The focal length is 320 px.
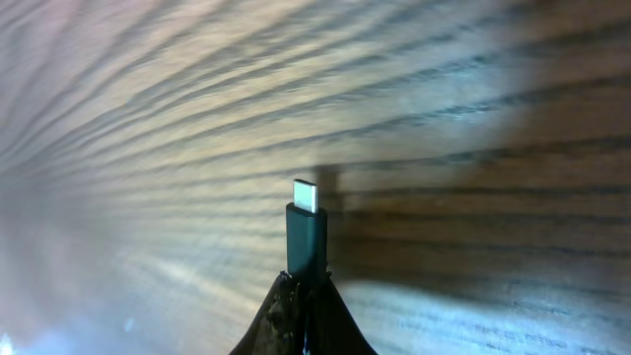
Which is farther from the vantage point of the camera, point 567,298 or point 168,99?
point 168,99

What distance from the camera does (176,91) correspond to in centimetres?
11.1

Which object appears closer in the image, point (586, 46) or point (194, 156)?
point (586, 46)

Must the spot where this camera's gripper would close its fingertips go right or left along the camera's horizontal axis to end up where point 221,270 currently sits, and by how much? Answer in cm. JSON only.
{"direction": "left", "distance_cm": 3.9}

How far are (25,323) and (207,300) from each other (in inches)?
18.44

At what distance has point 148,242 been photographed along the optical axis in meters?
0.162

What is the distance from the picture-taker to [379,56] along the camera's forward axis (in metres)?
0.073

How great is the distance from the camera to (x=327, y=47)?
7.8 cm

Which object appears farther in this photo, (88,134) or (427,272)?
(88,134)

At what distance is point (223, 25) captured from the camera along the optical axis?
9.2cm

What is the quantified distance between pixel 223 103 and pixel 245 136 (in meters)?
0.013

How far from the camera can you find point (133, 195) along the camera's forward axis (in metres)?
0.153

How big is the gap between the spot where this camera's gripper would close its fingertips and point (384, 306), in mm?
23

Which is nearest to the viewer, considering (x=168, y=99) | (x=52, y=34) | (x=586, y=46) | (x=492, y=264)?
(x=586, y=46)

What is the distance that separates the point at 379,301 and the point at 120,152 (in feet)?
0.419

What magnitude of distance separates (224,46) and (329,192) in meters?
0.053

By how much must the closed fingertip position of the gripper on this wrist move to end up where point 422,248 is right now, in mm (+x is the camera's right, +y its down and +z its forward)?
(29, -16, -11)

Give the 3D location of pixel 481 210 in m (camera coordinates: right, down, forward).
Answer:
(0.039, 0.008, 0.073)

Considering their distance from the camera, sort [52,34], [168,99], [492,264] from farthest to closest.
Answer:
[52,34]
[168,99]
[492,264]

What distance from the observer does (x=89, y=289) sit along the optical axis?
0.239 metres

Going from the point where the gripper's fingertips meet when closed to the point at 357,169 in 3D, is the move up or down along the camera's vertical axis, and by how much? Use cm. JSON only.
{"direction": "up", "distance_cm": 3.7}

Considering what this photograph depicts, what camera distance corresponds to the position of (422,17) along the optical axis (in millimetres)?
66

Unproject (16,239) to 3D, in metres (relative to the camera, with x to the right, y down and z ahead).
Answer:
(-0.278, 0.059, 0.298)

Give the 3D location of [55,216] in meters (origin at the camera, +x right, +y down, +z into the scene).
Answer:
(-0.178, 0.028, 0.220)

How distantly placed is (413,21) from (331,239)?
0.063 meters

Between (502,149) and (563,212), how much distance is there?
0.057 feet

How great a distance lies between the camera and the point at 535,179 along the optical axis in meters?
0.065
